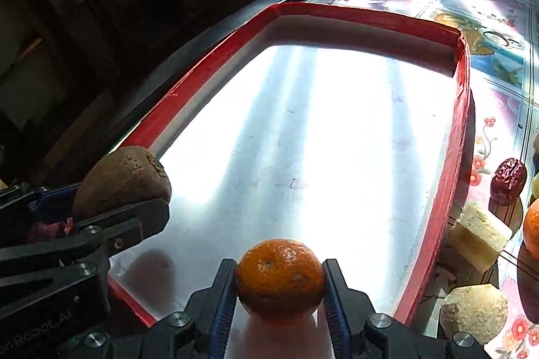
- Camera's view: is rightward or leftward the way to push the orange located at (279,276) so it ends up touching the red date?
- rightward
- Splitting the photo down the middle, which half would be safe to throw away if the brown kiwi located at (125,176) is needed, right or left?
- right
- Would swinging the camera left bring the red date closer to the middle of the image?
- no
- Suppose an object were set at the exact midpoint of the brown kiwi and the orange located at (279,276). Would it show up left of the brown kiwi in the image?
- no
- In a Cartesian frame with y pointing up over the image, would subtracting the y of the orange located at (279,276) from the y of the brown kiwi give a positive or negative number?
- positive
